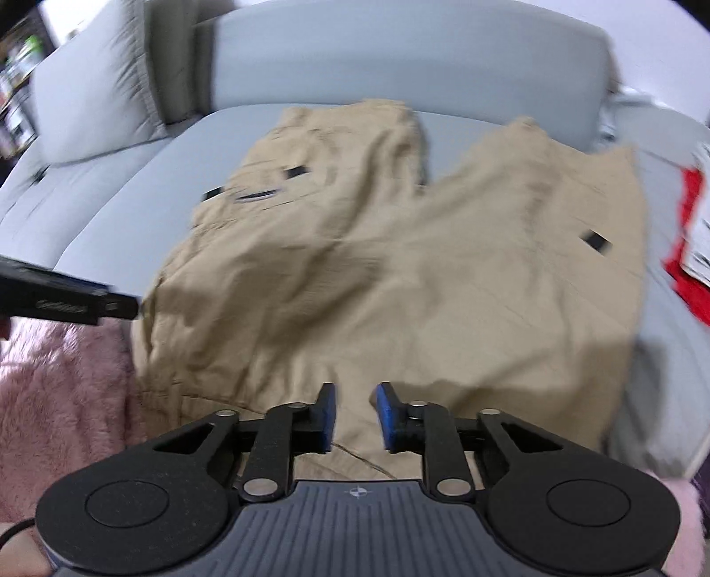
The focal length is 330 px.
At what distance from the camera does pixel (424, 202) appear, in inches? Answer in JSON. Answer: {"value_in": 12.8}
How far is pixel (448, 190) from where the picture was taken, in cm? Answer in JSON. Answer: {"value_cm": 33.8}
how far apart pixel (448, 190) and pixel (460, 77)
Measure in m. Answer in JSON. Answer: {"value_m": 0.301}
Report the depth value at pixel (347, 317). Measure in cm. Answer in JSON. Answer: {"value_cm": 24.7}
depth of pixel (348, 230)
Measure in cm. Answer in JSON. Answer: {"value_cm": 30.7}
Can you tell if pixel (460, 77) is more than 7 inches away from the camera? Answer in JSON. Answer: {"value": true}
